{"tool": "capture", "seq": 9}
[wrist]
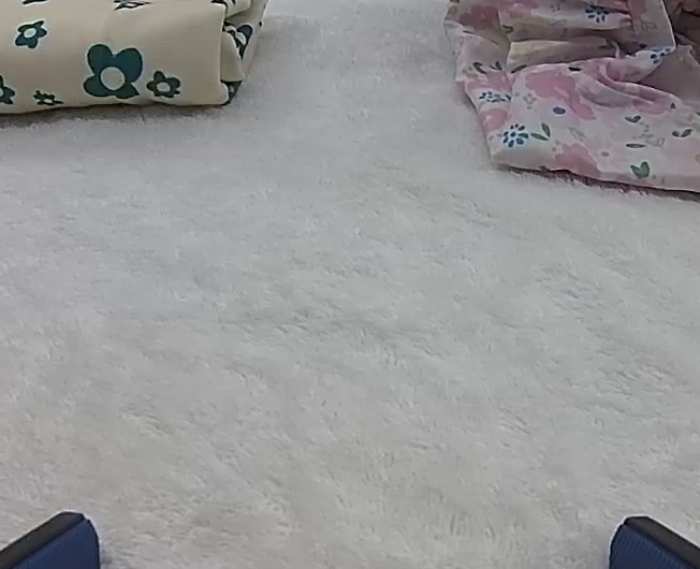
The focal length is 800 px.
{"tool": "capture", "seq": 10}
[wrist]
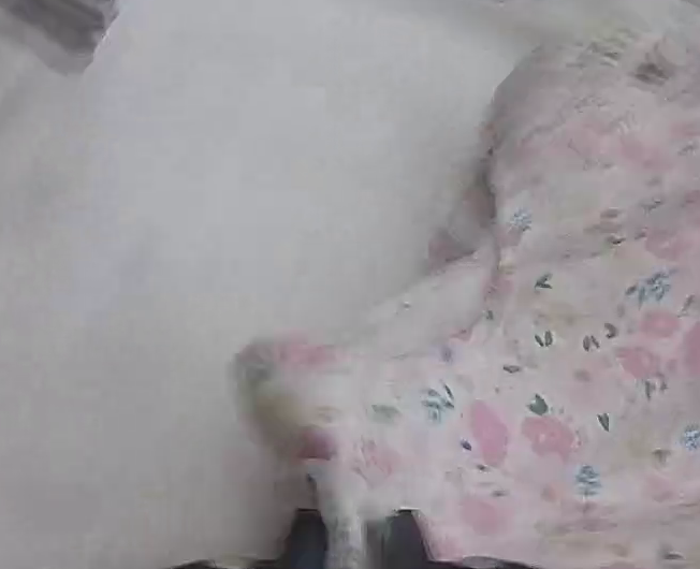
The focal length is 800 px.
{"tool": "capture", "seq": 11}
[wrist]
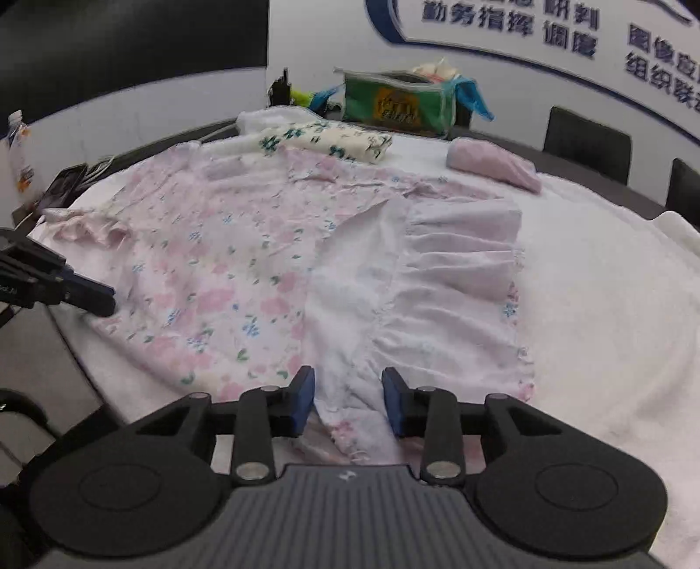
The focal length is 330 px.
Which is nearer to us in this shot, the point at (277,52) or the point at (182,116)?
The point at (182,116).
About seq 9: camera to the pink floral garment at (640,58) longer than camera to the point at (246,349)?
Yep.
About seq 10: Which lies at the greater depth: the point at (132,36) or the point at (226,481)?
The point at (132,36).
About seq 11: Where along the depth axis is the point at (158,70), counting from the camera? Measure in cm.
141.1 cm.
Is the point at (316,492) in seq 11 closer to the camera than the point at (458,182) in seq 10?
Yep.
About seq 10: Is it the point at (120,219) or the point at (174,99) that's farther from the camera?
The point at (174,99).
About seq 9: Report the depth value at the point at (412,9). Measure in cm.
44.6 cm.
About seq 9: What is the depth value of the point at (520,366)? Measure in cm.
19.2 cm.
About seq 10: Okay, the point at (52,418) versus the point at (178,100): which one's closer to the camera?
The point at (52,418).
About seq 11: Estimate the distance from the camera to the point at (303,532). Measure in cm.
4.0 cm.
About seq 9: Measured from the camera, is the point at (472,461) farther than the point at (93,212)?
Nope.
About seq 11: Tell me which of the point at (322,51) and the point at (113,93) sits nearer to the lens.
The point at (113,93).
